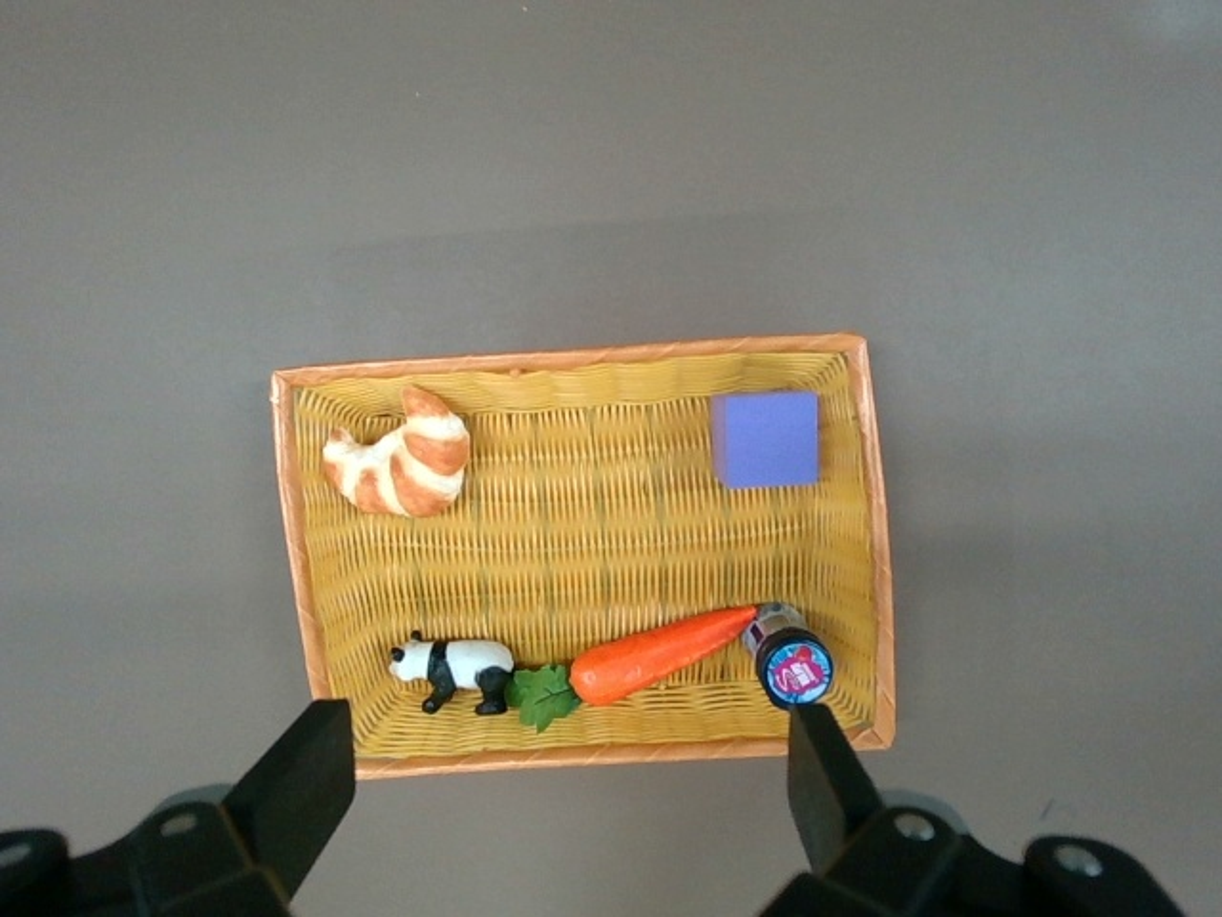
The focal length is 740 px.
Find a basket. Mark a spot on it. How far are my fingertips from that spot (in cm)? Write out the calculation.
Where the fingertips would meet: at (570, 746), depth ≈ 16.4 cm
Basket: at (592, 530), depth ≈ 55.3 cm
Ahead = object depth - fingertip depth = 55.3 - 16.4 = 38.9 cm
Right of the fingertips ≈ -0.8 cm
Down from the fingertips ≈ -1.5 cm
Distance = √(ahead² + right² + down²) = √(38.9² + (-0.8)² + (-1.5)²) = 38.9 cm
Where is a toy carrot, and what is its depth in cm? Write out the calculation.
Position in the image: (621, 667)
Opposite edges: (573, 689), (749, 605)
Size in the image = √((749 - 573)² + (689 - 605)²) = 195 px
Actual size ≈ 14.1 cm
Depth = focal length × actual size / size in the image = 740 × 14.1 / 195 = 53.5 cm
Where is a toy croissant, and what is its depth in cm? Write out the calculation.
Position in the image: (405, 476)
Opposite edges: (345, 496), (463, 426)
Size in the image = √((463 - 345)² + (496 - 426)²) = 137 px
Actual size ≈ 9.7 cm
Depth = focal length × actual size / size in the image = 740 × 9.7 / 137 = 52.4 cm
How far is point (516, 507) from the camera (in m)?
0.552
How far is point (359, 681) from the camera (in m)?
0.534
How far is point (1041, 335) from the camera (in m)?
0.545
